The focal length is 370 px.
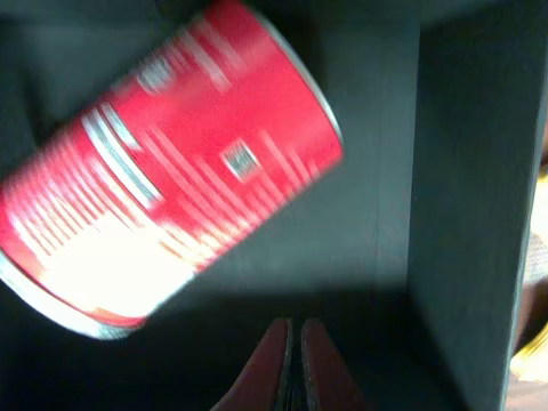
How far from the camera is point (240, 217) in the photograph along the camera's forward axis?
4.42 inches

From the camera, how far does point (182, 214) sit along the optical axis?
0.106 meters

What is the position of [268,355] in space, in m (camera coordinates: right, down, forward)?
(-0.001, 0.029, 0.071)

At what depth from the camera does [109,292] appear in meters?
0.109

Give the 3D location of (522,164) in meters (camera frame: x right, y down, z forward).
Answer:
(0.081, -0.013, 0.116)

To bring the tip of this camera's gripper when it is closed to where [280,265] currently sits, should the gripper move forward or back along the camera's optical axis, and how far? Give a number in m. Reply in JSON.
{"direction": "forward", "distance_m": 0.096}

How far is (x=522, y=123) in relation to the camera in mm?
114

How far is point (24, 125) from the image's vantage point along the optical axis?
0.158m

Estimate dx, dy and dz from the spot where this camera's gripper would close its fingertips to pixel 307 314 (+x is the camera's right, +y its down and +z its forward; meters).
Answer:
(0.014, 0.025, 0.105)

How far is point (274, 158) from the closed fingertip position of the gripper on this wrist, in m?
0.049

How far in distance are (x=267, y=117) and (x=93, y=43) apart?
9.8 cm

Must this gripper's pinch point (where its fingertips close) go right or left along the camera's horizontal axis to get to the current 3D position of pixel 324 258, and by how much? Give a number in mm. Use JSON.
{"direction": "right", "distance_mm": 22}

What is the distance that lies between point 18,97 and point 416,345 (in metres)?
0.224

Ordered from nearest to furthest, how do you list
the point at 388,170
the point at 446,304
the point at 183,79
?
1. the point at 183,79
2. the point at 446,304
3. the point at 388,170

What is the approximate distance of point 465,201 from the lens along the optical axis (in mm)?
147

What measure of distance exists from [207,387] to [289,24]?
18.3 cm

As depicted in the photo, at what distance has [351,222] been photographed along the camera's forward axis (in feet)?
0.628

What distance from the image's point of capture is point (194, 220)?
10.8 cm

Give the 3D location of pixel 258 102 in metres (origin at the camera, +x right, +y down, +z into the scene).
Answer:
(-0.004, -0.028, 0.102)

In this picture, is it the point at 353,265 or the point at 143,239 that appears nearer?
the point at 143,239

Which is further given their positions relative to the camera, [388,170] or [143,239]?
[388,170]

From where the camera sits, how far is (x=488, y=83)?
0.129 m

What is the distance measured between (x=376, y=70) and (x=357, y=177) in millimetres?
52

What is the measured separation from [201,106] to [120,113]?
0.071 feet

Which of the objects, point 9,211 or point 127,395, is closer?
point 9,211

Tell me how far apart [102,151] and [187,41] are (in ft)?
0.124

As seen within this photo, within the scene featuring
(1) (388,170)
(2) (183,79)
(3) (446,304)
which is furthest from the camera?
(1) (388,170)
